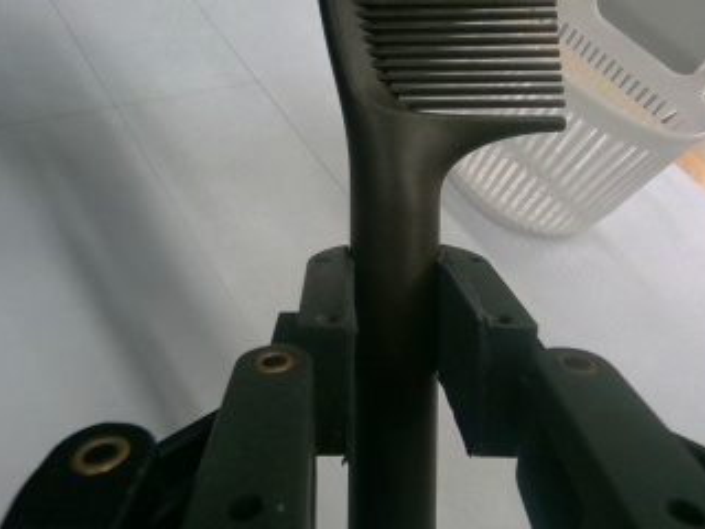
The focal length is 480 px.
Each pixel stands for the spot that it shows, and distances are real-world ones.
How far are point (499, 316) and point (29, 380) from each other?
0.602 feet

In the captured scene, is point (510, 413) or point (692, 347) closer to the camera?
point (510, 413)

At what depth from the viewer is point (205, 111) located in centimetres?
29.1

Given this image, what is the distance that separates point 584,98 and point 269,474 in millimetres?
240

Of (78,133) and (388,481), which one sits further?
(78,133)

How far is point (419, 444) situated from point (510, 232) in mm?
237

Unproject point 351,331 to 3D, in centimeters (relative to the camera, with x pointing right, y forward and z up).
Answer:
(0.0, 7.5, -1.1)

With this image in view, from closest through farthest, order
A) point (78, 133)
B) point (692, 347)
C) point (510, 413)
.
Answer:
point (510, 413)
point (78, 133)
point (692, 347)

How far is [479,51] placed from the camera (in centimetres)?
9.0

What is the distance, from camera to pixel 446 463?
0.680ft

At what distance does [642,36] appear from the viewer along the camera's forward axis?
0.290 metres

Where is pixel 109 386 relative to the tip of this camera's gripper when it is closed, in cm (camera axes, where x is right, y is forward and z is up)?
(-10.4, 7.5, -4.0)

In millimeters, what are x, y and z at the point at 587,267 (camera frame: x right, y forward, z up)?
(149, 304, -2)

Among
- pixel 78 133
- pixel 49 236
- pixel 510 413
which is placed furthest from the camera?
pixel 78 133

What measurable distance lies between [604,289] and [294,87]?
24.2cm

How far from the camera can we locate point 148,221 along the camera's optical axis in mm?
235

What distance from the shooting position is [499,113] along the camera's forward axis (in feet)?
0.301

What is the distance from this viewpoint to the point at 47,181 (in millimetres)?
231

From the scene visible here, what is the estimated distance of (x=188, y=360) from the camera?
0.202m

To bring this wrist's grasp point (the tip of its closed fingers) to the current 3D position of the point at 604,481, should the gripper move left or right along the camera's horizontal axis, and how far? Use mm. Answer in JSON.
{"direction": "right", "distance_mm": 19}

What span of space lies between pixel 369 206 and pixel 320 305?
2.2cm

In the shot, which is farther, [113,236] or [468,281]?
[113,236]

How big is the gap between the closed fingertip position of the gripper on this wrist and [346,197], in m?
0.177

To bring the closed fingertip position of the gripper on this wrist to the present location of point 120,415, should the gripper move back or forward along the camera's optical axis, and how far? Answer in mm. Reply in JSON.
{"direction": "forward", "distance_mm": 70}

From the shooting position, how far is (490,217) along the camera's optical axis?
0.306 metres

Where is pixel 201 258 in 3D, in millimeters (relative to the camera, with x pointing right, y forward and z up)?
(-73, 231, 3)

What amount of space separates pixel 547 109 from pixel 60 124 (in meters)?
0.256
